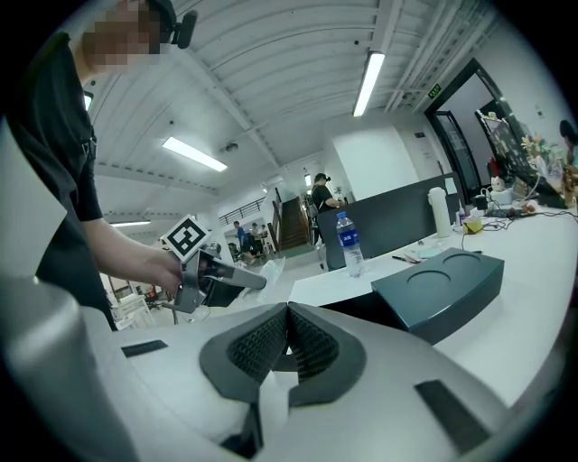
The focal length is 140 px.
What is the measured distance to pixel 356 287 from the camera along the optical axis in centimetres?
38.3

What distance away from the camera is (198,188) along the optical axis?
300.4 cm

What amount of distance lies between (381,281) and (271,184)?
3.893 meters

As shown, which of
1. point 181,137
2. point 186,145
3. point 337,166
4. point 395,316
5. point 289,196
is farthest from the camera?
point 289,196

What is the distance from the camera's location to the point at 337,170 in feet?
8.541

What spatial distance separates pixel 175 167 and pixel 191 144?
3.486 feet

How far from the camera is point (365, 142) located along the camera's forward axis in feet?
6.909

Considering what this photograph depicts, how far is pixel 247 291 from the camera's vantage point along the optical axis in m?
0.255

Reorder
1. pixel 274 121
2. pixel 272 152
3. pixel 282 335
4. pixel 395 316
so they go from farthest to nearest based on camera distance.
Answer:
pixel 272 152 → pixel 274 121 → pixel 395 316 → pixel 282 335

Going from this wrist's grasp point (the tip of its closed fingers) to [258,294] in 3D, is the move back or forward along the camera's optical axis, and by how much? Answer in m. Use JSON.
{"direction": "forward", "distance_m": 0.136}

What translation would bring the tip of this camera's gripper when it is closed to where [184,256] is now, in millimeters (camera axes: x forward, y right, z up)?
(75, -156, 17)

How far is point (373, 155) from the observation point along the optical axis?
2114 mm

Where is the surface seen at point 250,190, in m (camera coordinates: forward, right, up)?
(3.636, -1.073, 1.188)

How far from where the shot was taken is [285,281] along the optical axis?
2796mm

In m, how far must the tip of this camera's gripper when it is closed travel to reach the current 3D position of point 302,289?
0.434

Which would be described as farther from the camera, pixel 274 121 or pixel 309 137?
pixel 309 137

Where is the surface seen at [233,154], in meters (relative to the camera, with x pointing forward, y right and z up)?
(2.429, -1.125, 1.594)

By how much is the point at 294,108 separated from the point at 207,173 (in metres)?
2.297

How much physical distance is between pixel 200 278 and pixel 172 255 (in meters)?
0.062

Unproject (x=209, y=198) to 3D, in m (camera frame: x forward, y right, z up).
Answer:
(3.717, -2.382, 1.040)

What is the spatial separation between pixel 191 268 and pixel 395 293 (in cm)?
34.0

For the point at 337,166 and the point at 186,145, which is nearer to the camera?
the point at 186,145

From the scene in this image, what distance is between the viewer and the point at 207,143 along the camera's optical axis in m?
1.840

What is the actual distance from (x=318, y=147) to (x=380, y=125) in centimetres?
160.1

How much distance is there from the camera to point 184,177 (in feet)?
8.021

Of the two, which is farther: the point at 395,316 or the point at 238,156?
the point at 238,156

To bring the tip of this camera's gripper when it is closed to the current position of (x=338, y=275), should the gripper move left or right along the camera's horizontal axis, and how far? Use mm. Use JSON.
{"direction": "right", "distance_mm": 200}
